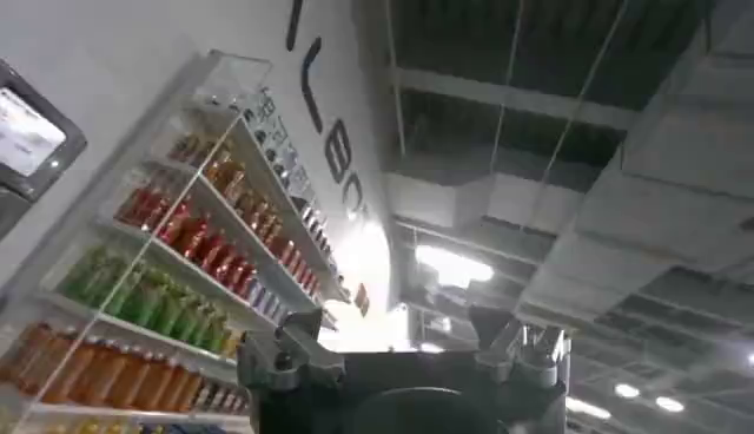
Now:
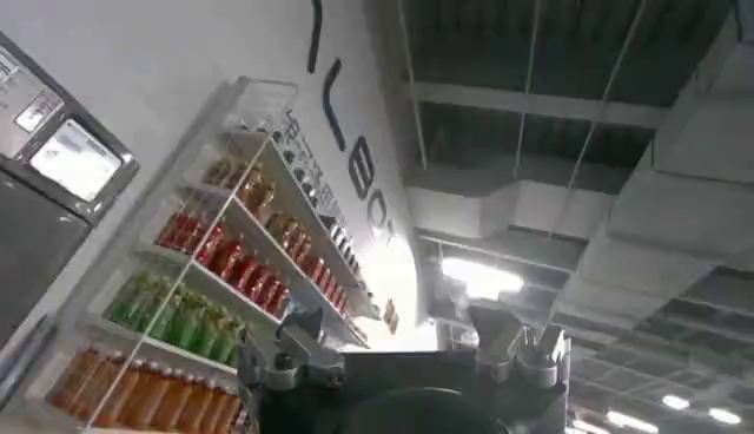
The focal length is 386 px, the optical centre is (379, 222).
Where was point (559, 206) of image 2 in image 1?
[531, 201]
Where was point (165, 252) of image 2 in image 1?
[125, 228]
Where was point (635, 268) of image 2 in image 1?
[599, 264]
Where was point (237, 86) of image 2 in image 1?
[209, 60]
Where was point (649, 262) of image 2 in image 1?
[612, 259]
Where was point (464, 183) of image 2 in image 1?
[441, 172]
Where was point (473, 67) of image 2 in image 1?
[456, 57]
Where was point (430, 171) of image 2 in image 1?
[408, 158]
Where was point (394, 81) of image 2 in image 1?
[376, 65]
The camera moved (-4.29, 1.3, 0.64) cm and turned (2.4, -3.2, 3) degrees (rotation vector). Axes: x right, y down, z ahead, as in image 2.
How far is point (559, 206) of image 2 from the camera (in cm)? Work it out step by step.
Match in image 1: (531, 201)
Lens distortion: small
Without the rotation = (531, 201) rotated by (-2.4, 3.2, -3) degrees = (555, 208)
Parallax in x = 555 - 559 = -4 px, too small to triangulate
Estimated depth ≈ 461.9 cm
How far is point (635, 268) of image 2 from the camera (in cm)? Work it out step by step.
Match in image 1: (599, 264)
Lens distortion: small
Without the rotation = (599, 264) rotated by (-2.4, 3.2, -3) degrees = (632, 270)
Parallax in x = 632 - 635 = -3 px, too small to triangulate
Estimated depth ≈ 435.1 cm
